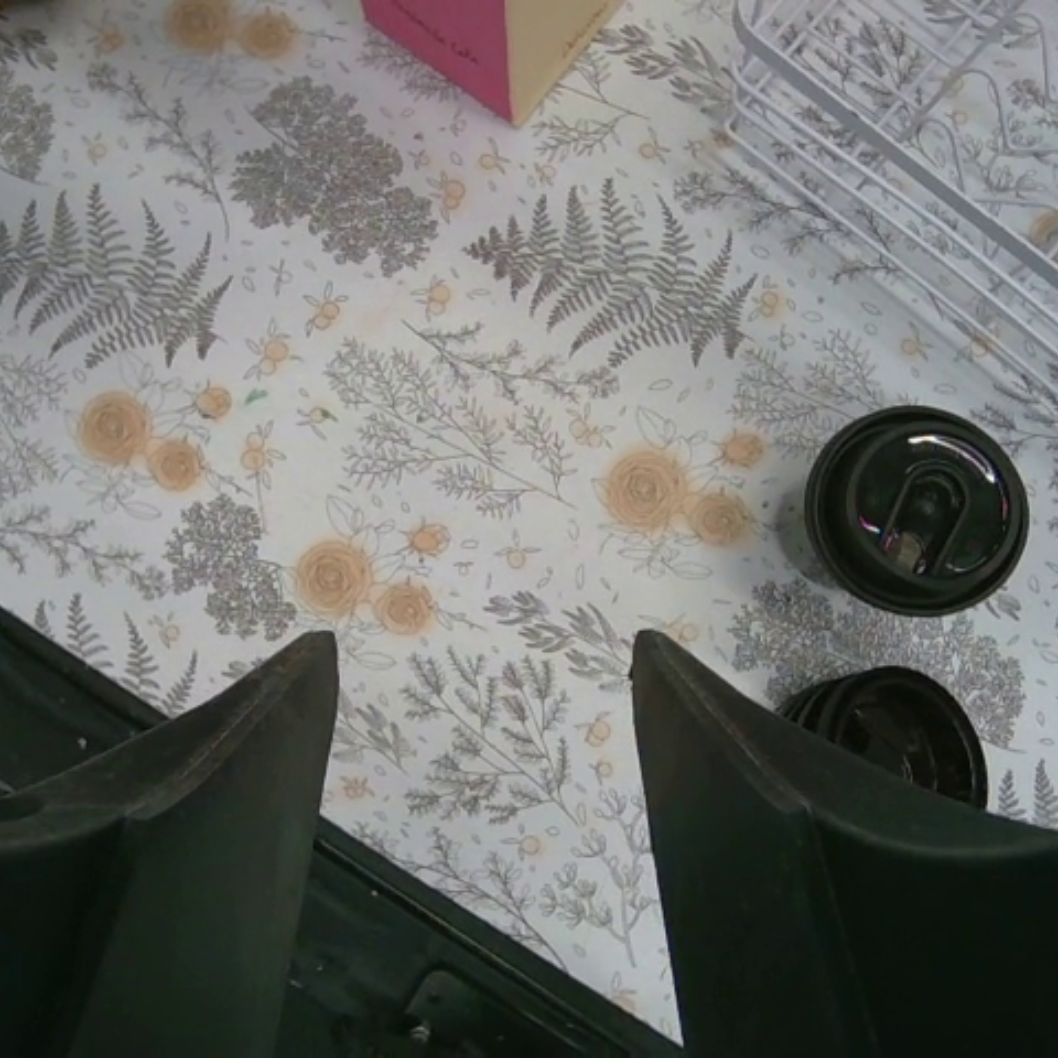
Looking through the camera, the takeout coffee at (915, 508) is about 13.8 in away.
In reality, the takeout coffee at (915, 508) is 3.3 in wide.
